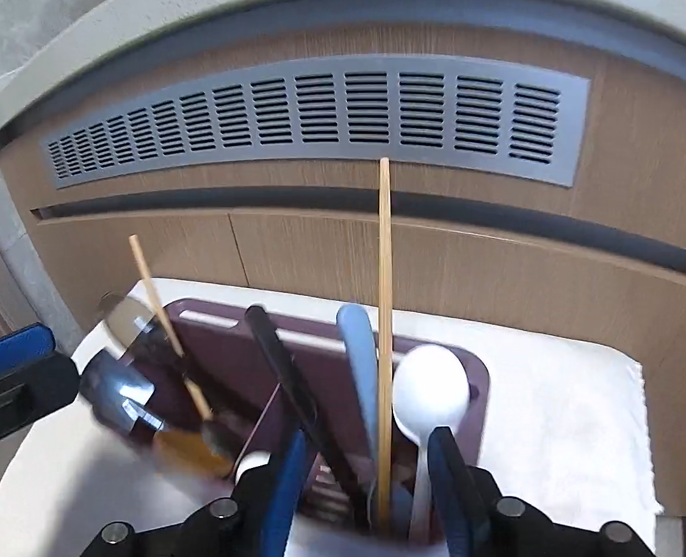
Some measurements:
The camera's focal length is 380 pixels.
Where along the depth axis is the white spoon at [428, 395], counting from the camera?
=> It's roughly 14.8 cm from the lens.
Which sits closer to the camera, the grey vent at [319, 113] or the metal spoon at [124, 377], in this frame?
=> The metal spoon is nearer.
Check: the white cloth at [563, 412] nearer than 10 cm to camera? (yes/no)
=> no
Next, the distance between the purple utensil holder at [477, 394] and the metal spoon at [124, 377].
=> Around 17.5 cm, point to point.
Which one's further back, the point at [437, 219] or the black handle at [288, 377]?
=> My answer is the point at [437, 219].
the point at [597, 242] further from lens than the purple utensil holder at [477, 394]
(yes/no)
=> yes
